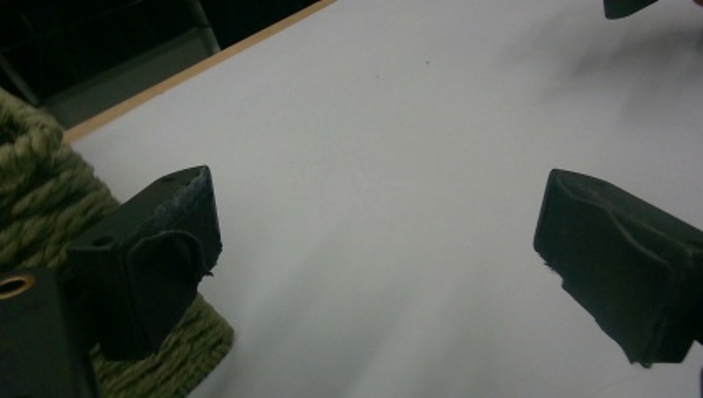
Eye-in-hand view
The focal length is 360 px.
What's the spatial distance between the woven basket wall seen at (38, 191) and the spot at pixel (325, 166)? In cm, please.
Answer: About 18.0 centimetres, straight-line.
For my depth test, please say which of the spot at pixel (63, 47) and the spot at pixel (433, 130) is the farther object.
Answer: Looks like the spot at pixel (63, 47).
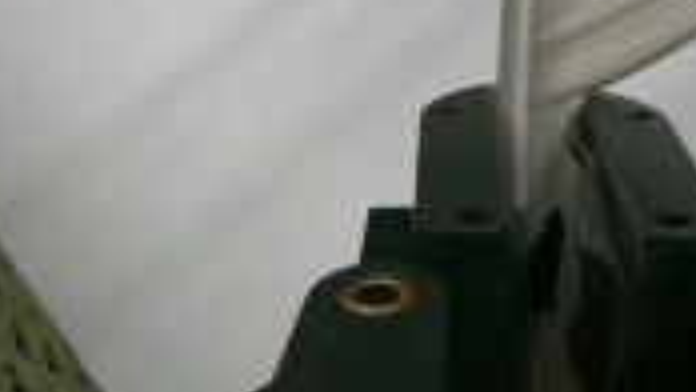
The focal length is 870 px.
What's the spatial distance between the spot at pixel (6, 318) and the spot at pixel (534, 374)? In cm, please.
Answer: About 16.2 centimetres, straight-line.
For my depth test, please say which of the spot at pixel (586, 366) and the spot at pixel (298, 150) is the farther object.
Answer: Looks like the spot at pixel (298, 150).
